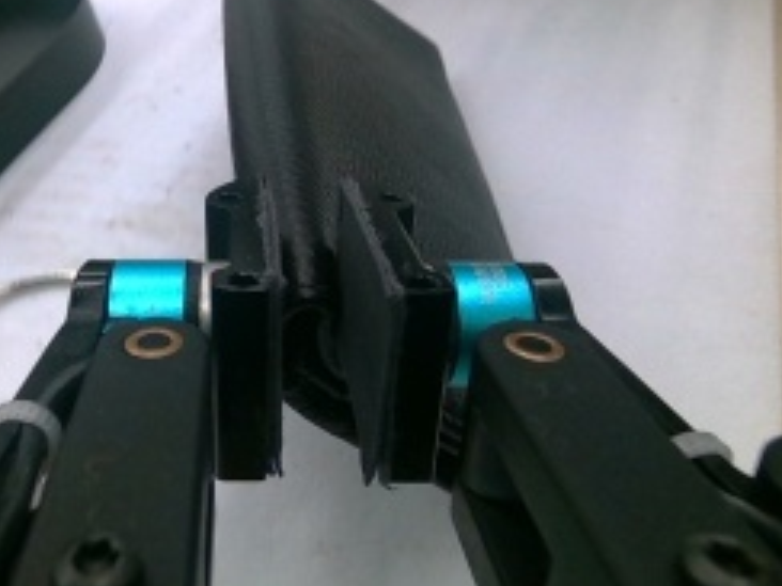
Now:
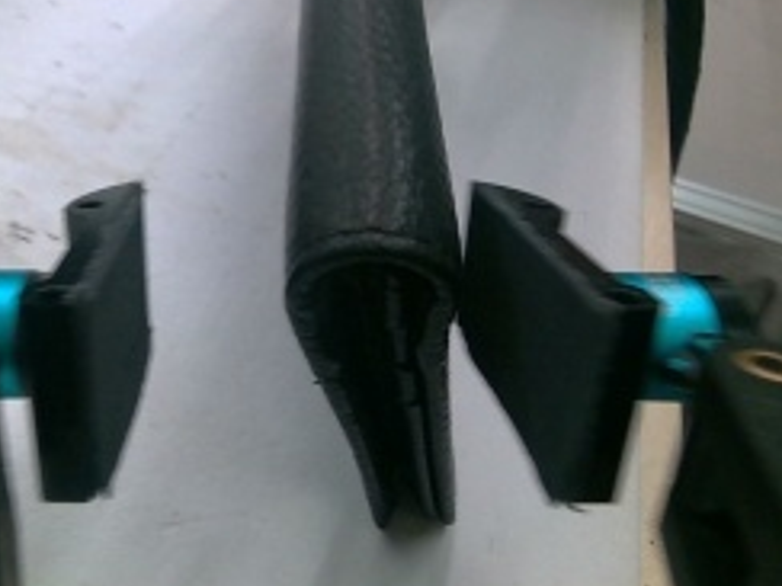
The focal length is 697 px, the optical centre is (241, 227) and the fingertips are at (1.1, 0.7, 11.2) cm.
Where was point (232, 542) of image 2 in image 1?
[371, 568]
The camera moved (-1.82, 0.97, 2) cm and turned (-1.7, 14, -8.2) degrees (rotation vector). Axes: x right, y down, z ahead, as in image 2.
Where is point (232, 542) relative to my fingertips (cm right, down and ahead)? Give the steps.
Match in image 1: (371, 568)
Lens distortion: small
Without the rotation = (371, 568) rotated by (1.7, -14, 8.2) degrees = (152, 543)
Parallax in x = 152 − 232 = -80 px
Pixels from centre = 152 − 241 = -89 px
Depth = (focal length × move right − pixels from centre × move ahead) / parallax = (697 × (-1.82) − (-89) × 2) / (-80) = (-1268.54 − (-178)) / (-80) = -1090.54 / (-80) = 13.6 cm
Right of the camera = (x − centre x) × depth / focal length = (232 − 241) × 13.6 / 697 = -0.2 cm
Down from the camera = (y − centre y) × depth / focal length = (542 − 227) × 13.6 / 697 = 6.1 cm
Offset = (right, down, depth) − fingertips = (-0.2, 6.1, 13.6) − (1.1, 0.7, 11.2) = (-1.3, 5.4, 2.4) cm
Would the fingertips close on that exact spot? no
